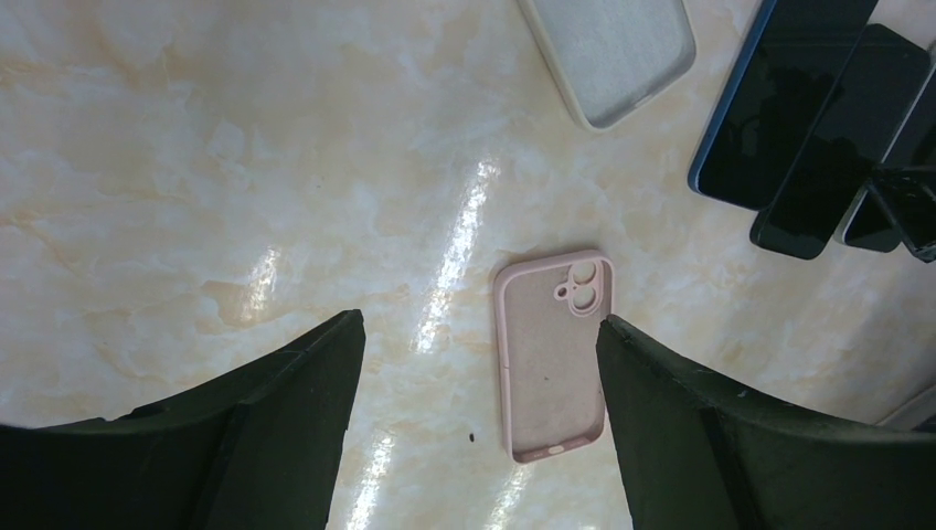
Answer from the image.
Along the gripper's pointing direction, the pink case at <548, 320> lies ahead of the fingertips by 0.087 m.
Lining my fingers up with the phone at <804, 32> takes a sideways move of 0.189 m to the right.
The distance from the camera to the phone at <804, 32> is 0.272 m.
